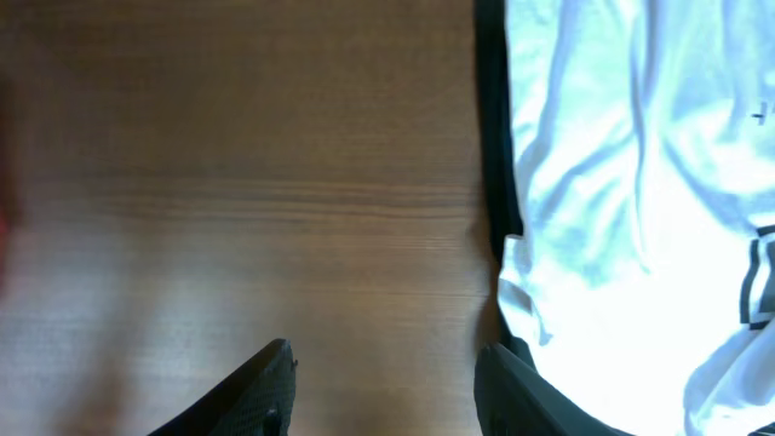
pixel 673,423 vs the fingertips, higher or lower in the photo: lower
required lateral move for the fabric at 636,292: right
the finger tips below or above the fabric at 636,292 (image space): below
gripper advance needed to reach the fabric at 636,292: 16.1 cm
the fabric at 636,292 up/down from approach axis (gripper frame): down by 9.4 cm
